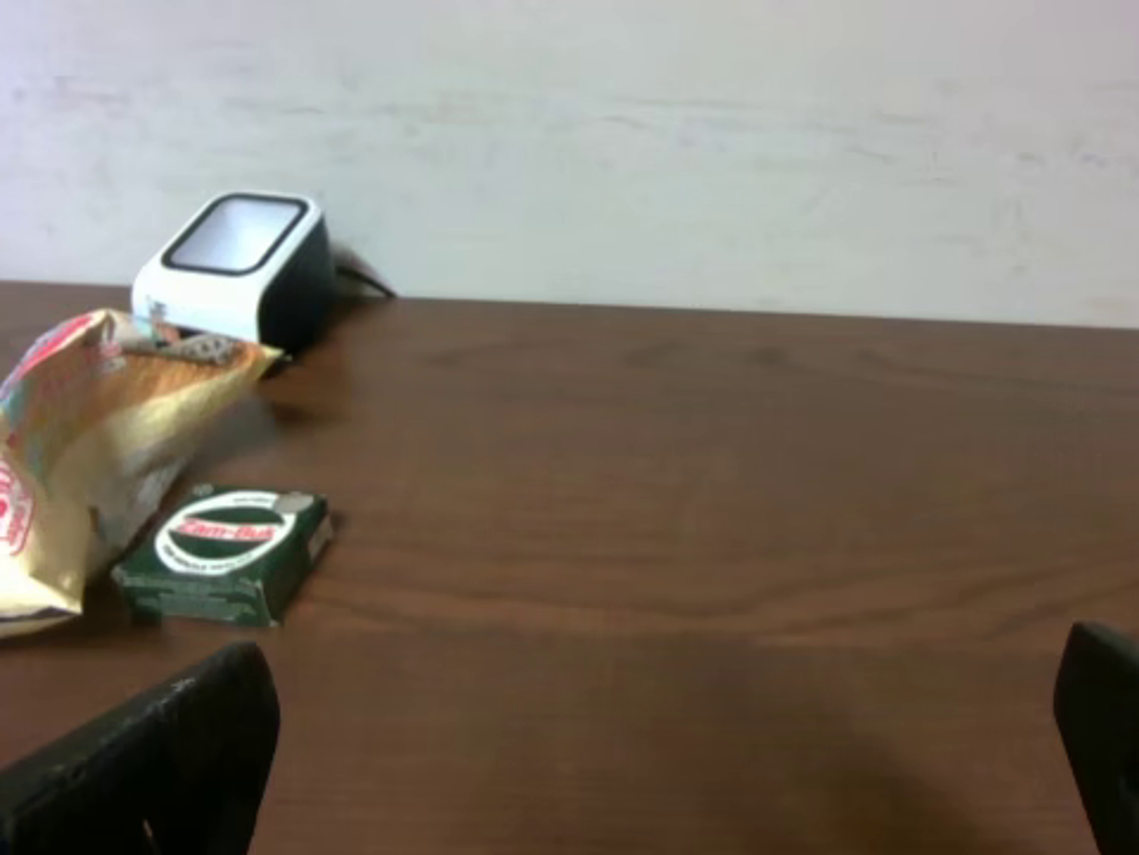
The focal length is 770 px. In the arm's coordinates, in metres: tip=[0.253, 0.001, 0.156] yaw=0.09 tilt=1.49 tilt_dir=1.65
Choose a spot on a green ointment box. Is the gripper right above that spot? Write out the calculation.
Green ointment box: at (219, 566)
Where the gripper would land: below the image
Offset right in the image ≈ -0.172 m
Offset up in the image ≈ 0.178 m
Image right, in the arm's axes = (cos(yaw), sin(yaw)) = (cos(0.09), sin(0.09)) = (0.996, 0.090)
Image up, in the arm's axes = (-sin(yaw), cos(yaw)) = (-0.090, 0.996)
Move = offset right × image right + offset up × image up = -0.172 × (0.996, 0.090) + 0.178 × (-0.090, 0.996) = (-0.187, 0.162) m
New position = tip + move = (0.253, 0.001) + (-0.187, 0.162) = (0.066, 0.163) m
Length of the move = √((-0.187)² + 0.162²) = 0.247 m
Lined up (within 0.02 m)? 0.247 ≥ 0.02, so no
